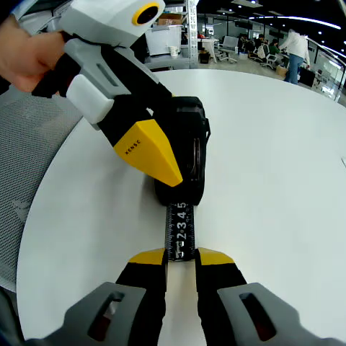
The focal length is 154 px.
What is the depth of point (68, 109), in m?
0.278
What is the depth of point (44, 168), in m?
0.225
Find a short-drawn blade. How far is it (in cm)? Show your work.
Location: (179, 227)
Edge pixels: (166, 232), (194, 232)
Span in pixels = 194 - 166 = 28 px
Actual span ≈ 2.2 cm
Depth = focal length * actual span / span in pixels = 154 * 2.2 / 28 = 12.1 cm
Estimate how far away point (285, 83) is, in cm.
38.3
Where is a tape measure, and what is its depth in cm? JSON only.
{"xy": [188, 137], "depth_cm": 11.2}
